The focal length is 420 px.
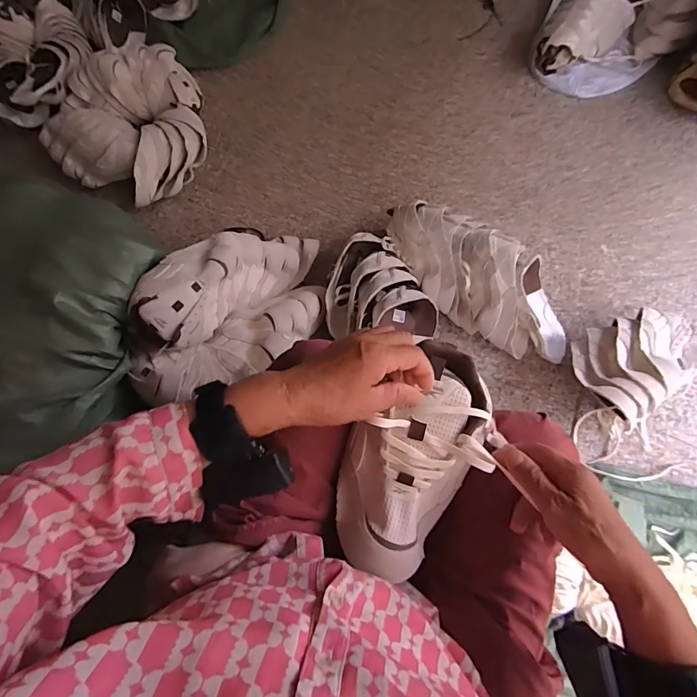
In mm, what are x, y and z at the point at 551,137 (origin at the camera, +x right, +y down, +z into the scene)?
(525, -550, 1095)

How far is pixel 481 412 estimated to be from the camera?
1.358 ft

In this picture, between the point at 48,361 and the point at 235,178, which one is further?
the point at 235,178

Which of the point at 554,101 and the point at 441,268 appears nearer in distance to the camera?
the point at 441,268

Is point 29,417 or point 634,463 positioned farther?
point 634,463

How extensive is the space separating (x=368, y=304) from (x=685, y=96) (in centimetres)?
102.2

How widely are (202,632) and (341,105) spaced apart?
4.060ft

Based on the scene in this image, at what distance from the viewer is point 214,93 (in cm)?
116.6

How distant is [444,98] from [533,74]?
259 mm

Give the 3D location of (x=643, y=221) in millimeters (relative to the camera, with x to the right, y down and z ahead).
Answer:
(687, -301, 1006)

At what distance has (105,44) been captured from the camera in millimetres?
1166

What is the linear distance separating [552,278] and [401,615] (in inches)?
32.82

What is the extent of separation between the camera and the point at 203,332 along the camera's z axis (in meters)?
0.76

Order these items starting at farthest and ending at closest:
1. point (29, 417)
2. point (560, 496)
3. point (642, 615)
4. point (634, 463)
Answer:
1. point (634, 463)
2. point (29, 417)
3. point (560, 496)
4. point (642, 615)

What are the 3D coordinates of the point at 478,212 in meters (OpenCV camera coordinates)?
(0.314, -0.335, 1.028)

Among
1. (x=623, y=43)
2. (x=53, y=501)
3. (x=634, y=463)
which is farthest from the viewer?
(x=623, y=43)

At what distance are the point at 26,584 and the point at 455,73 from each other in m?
1.42

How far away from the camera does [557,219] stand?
1.01 metres

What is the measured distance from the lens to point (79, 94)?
3.285 feet

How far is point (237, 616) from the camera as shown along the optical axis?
10.72 inches

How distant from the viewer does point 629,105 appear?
1128 millimetres

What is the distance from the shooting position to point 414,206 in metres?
0.87

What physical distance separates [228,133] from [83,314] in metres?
0.70
